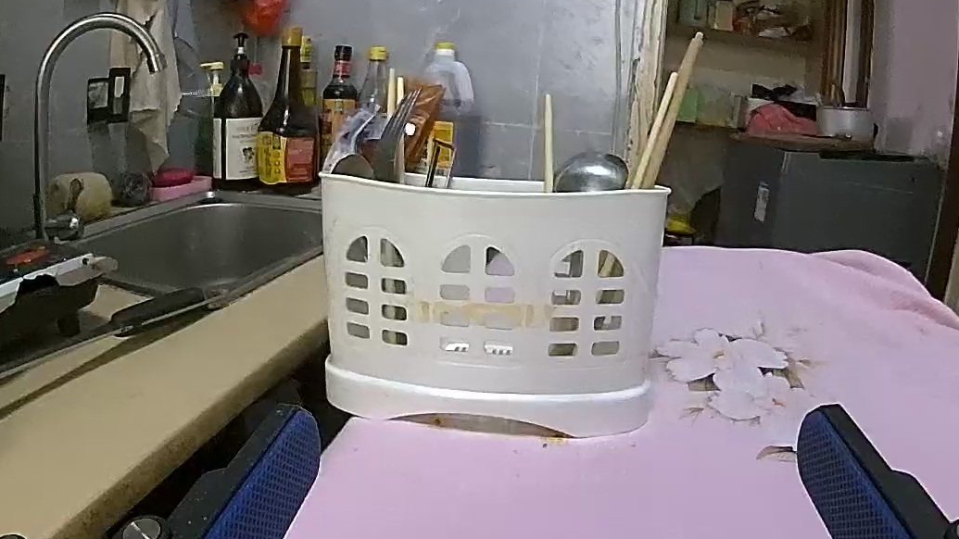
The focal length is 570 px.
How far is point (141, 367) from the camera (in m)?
0.282
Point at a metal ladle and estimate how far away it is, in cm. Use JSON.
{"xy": [592, 172], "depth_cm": 32.9}
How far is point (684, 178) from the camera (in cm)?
226.0
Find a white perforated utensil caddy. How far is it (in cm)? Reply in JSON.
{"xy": [495, 291], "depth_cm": 27.4}
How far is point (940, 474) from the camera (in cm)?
24.7
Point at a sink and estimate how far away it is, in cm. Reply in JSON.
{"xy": [208, 244], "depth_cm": 75.2}
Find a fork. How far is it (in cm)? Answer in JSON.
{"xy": [395, 143], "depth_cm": 31.7}
